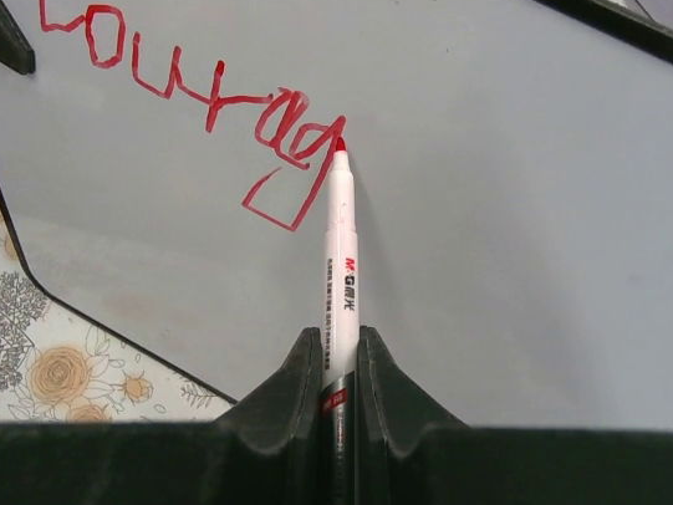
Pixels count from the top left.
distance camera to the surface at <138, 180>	22.4 cm
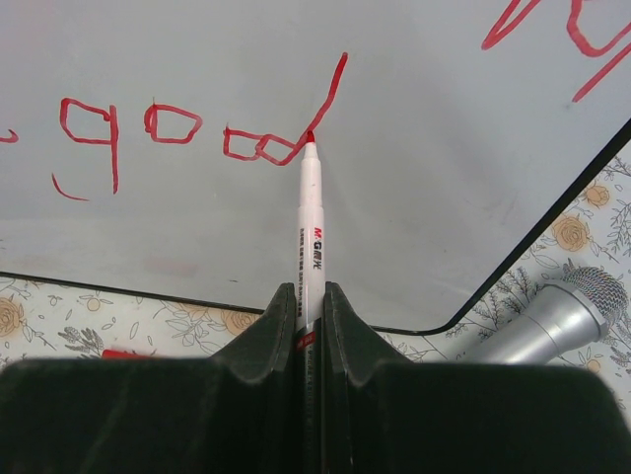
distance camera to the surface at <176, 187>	19.2 cm
